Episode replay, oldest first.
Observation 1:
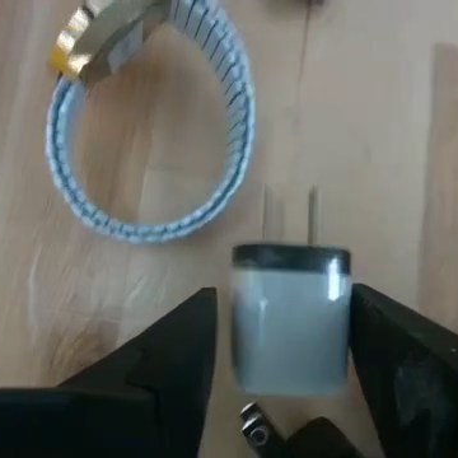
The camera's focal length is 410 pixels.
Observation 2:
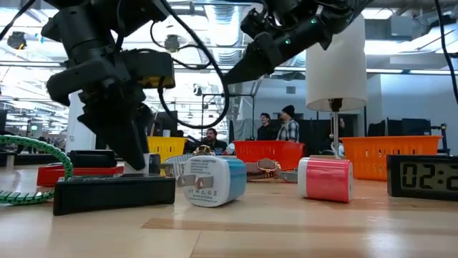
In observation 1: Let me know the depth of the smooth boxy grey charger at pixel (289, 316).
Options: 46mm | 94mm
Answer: 94mm
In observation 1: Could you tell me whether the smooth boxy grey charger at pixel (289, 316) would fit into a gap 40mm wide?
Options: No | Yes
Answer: Yes
